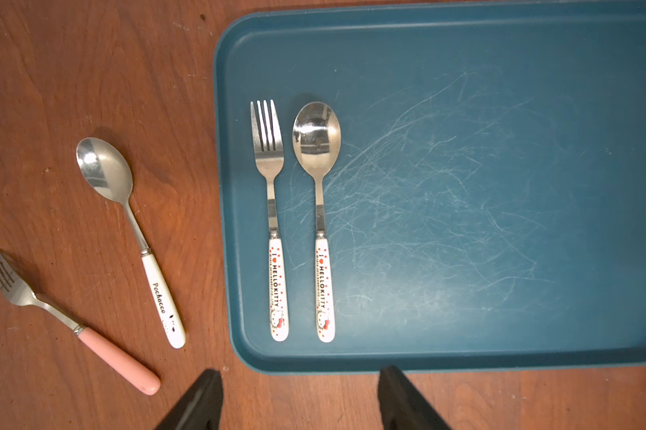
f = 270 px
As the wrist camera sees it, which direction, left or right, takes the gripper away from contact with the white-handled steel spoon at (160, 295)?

right

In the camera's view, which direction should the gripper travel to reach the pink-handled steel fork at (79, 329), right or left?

left

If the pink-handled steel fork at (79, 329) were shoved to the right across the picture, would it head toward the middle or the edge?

the middle

